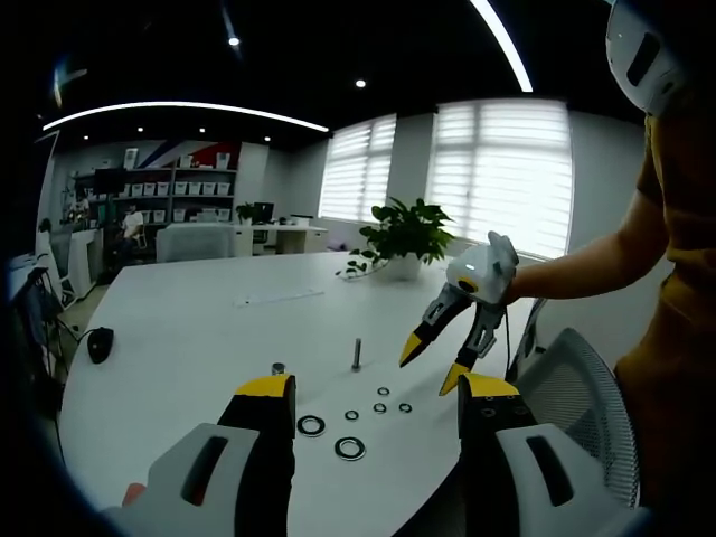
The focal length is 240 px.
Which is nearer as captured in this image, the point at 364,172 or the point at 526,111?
the point at 526,111

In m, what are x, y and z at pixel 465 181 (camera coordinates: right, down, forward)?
(1.095, -1.054, 2.386)

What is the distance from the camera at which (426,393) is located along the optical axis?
0.337m

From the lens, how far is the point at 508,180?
79.50 inches

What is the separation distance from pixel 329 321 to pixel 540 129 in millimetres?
2719

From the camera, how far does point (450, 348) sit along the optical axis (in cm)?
48.9

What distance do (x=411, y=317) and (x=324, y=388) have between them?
1.231ft

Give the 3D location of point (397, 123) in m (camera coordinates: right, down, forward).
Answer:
(0.416, -2.229, 2.971)

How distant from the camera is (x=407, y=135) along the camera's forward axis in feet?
9.407

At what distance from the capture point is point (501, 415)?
0.068m

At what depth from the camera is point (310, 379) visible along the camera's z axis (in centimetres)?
34.0

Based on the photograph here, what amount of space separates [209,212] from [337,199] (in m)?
2.481

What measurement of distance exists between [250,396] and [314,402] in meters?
0.247

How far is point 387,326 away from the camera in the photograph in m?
0.572

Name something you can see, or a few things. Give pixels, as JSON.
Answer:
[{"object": "orange sleeve", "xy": [671, 168]}]

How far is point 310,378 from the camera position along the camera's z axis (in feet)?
1.120

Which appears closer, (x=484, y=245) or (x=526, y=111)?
(x=484, y=245)

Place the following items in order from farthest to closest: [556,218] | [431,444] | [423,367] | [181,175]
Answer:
[181,175] > [556,218] > [423,367] > [431,444]
